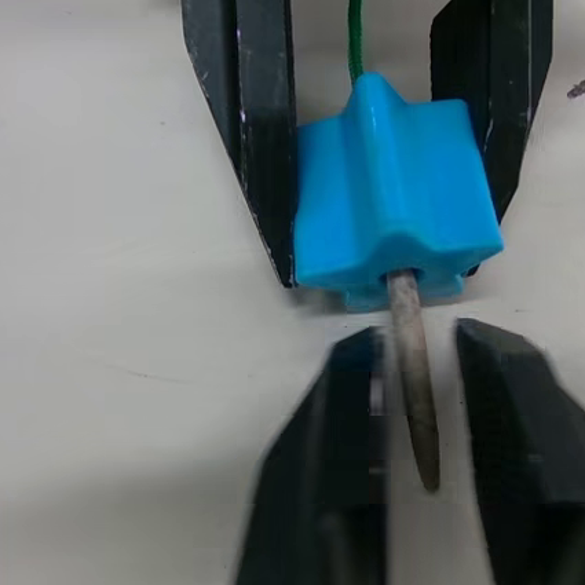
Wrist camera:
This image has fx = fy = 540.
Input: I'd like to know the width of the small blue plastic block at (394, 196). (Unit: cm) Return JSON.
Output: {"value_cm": 3.3}
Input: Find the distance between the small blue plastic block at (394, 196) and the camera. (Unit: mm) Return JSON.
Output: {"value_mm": 84}
